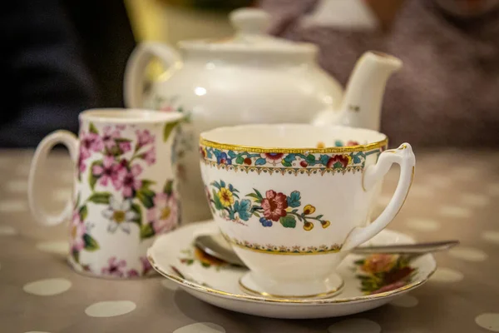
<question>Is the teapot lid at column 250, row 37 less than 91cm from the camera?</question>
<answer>yep</answer>
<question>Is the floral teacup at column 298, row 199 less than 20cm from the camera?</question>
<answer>nope</answer>
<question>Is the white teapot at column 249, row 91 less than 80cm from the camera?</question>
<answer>yep</answer>
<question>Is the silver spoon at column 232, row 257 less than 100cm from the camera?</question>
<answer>yep</answer>
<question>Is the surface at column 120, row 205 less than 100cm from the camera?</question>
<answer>yep</answer>
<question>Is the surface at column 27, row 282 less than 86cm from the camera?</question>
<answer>yep</answer>
